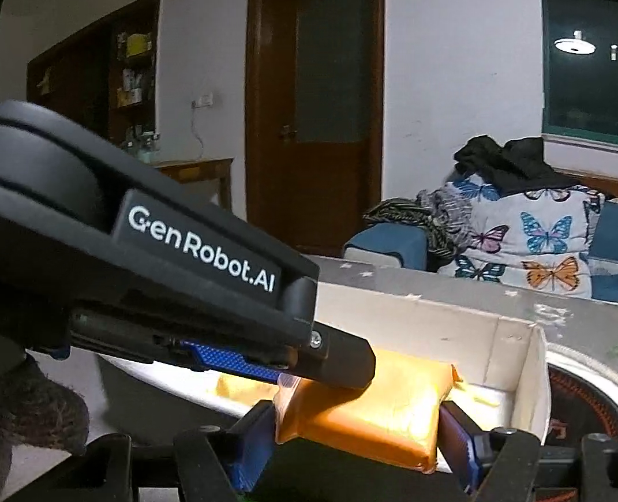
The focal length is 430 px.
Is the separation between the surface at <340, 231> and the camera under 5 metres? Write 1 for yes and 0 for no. 1
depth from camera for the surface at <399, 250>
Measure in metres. 1.340 metres or so.
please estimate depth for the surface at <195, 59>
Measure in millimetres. 2554 millimetres.
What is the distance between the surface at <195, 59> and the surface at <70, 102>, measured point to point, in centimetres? I get 178.8 centimetres.
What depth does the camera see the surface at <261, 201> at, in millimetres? About 2568 millimetres.
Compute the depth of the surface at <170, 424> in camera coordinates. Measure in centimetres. Its depth is about 23.7 centimetres.
